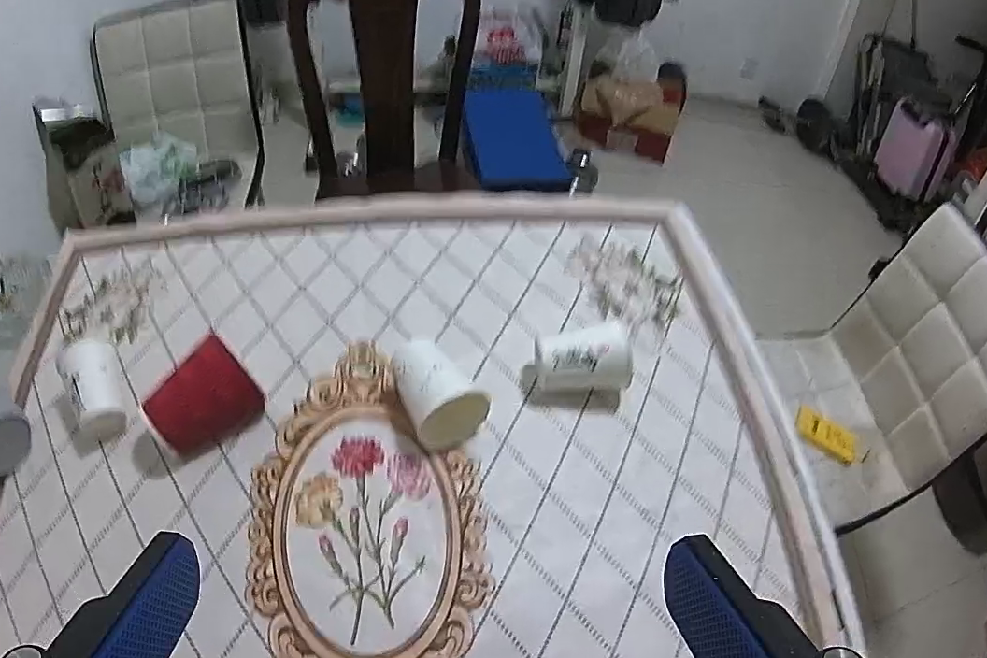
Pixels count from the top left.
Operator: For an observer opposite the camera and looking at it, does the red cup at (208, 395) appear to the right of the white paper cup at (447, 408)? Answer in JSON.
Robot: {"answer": "yes"}
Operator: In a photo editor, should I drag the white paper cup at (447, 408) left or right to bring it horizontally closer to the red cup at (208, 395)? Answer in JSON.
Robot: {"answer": "left"}
